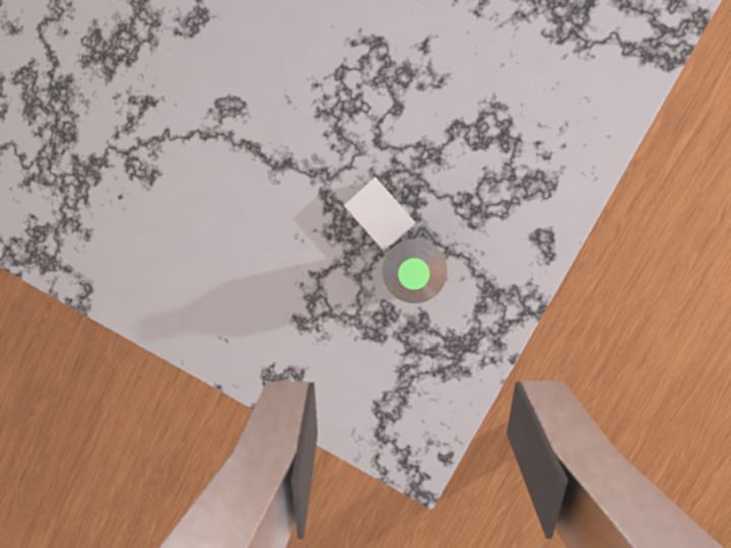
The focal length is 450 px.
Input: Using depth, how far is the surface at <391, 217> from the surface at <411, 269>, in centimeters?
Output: approx. 13.1 cm
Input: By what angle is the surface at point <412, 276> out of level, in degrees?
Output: approx. 0°
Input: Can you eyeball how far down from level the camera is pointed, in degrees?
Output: approx. 82°
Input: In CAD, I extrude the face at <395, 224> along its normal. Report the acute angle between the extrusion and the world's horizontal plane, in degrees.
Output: approx. 90°
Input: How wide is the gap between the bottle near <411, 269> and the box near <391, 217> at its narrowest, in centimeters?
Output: approx. 0.7 cm
